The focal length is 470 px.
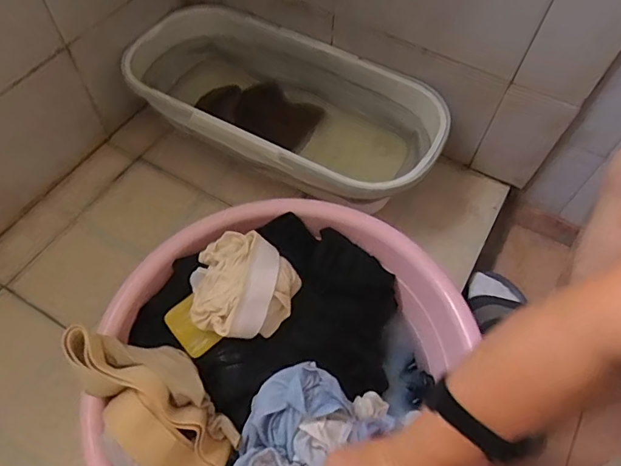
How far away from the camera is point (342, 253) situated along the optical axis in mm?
585

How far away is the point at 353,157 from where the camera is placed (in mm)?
840

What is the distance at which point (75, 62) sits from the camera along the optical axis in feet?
2.340

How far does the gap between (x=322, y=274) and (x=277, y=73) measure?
1.496 feet

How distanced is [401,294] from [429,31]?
0.382m

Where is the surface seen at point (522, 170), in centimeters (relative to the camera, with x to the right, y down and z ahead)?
(37.1, -11.0, 81.8)

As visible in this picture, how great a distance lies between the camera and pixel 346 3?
70.2 cm

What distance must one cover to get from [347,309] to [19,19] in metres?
0.561

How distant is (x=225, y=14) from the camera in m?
0.812

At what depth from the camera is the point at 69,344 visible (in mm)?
451

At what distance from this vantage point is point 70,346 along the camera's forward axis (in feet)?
1.477

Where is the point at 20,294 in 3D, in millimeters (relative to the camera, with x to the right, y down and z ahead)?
(-429, 90, 693)

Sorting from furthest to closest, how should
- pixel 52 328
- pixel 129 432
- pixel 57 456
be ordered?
pixel 52 328 → pixel 57 456 → pixel 129 432

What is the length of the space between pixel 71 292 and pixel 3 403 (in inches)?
6.55

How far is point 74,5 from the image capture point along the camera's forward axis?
0.670 metres

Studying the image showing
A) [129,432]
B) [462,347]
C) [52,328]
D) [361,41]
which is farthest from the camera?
[361,41]

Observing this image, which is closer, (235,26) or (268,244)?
(268,244)

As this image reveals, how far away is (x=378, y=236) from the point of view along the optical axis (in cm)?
58.3

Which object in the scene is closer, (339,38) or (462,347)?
(462,347)

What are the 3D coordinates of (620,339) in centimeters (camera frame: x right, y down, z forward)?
(19.5, 6.7, 29.4)

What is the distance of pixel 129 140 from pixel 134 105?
0.062m

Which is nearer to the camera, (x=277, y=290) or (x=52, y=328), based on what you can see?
(x=277, y=290)

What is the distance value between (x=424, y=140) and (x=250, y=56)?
34.9cm
